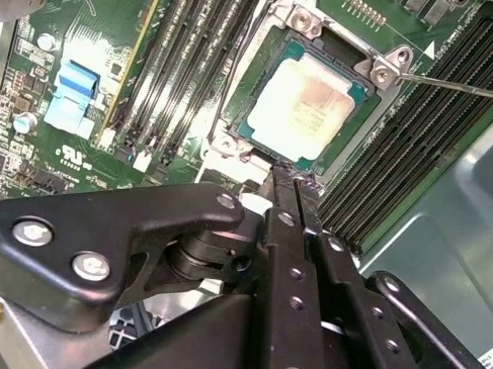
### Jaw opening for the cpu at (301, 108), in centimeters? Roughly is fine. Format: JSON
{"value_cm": 4}

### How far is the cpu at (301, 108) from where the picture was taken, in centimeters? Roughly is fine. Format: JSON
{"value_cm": 20}

